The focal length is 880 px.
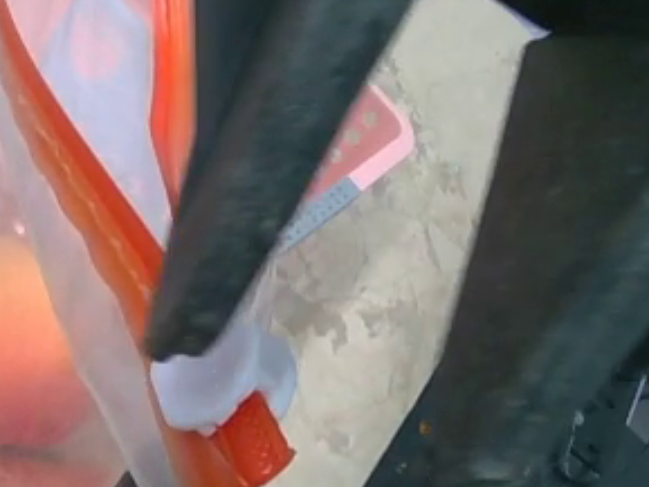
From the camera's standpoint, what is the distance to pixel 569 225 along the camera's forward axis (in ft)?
0.287

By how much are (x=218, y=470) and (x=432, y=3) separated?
0.637 meters

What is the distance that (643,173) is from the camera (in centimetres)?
8.1

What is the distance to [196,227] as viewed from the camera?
0.078 m

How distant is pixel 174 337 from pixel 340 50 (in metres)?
0.030

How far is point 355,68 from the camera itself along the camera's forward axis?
0.074m

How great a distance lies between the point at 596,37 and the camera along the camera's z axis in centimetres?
10.5

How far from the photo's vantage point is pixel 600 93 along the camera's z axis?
9.7cm

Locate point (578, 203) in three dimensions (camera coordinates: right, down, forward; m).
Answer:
(0.024, -0.004, 0.089)

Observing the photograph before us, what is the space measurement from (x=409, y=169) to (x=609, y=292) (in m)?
0.506

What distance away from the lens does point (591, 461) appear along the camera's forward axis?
51.5cm

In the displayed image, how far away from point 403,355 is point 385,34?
0.431 metres

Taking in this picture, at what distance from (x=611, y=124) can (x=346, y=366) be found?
1.267 ft

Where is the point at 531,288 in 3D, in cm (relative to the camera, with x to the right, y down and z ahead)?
(2.0, 0.5, 8.8)

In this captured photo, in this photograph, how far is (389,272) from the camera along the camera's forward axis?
1.717 feet

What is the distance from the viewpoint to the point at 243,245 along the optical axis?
0.076 metres

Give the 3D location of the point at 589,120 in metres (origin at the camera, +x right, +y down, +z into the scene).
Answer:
(0.027, -0.013, 0.095)
